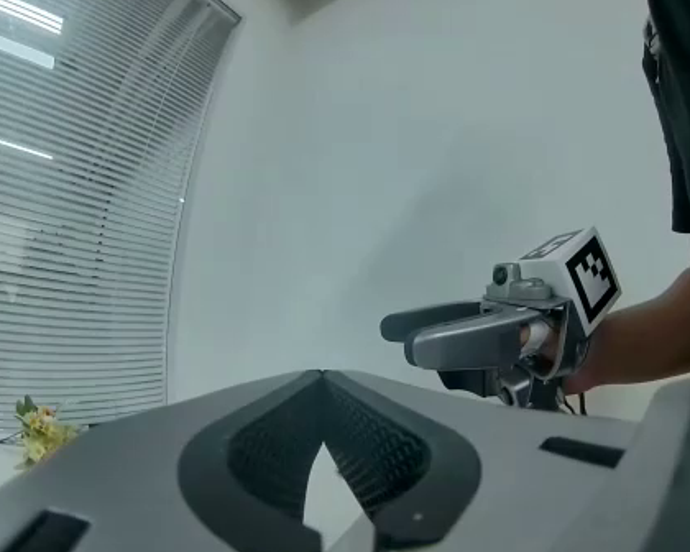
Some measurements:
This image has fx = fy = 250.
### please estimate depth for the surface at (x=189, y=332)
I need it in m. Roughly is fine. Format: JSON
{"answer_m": 0.74}

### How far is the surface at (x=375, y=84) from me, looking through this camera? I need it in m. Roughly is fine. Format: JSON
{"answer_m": 0.72}

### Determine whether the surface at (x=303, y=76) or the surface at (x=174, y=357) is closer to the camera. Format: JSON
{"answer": "surface at (x=174, y=357)"}

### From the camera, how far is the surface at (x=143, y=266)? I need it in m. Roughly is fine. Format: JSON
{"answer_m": 0.61}

